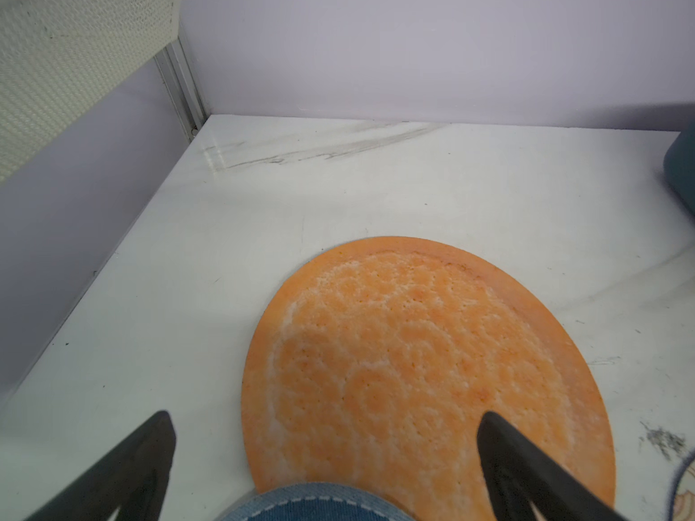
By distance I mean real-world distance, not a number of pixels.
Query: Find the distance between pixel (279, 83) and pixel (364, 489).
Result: 41.2 cm.
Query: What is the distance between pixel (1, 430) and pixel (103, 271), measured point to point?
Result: 11.4 cm.
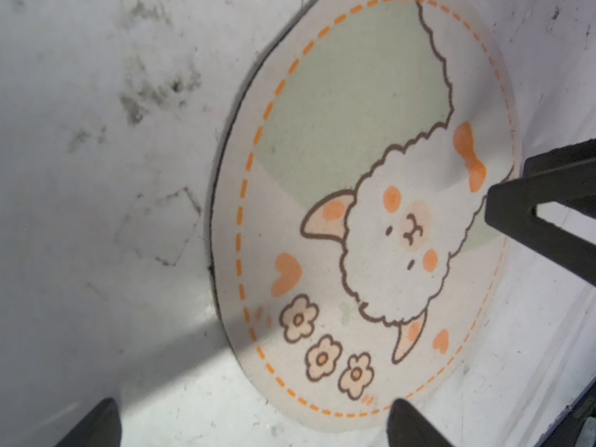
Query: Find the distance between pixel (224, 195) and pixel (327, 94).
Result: 5.0 cm.
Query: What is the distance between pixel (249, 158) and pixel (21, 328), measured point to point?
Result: 7.5 cm.
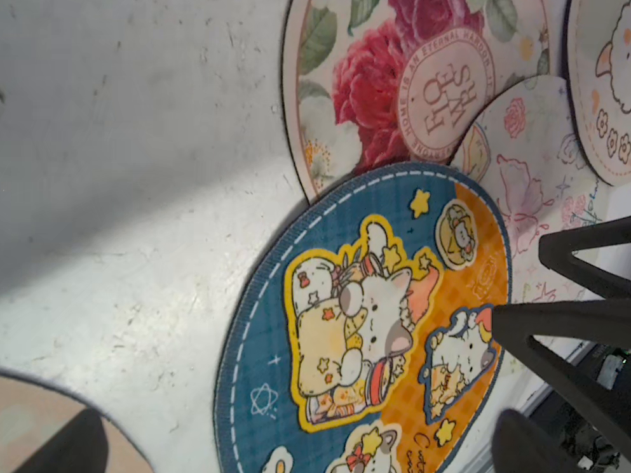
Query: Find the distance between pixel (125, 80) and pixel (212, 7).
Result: 3.7 cm.
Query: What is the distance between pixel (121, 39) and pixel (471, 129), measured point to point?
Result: 16.5 cm.
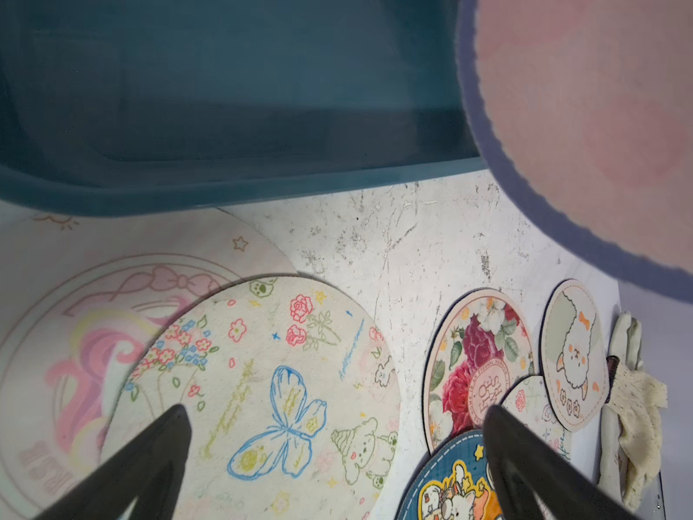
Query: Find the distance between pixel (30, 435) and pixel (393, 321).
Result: 20.4 cm.
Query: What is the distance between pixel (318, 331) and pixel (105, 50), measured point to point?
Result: 17.9 cm.
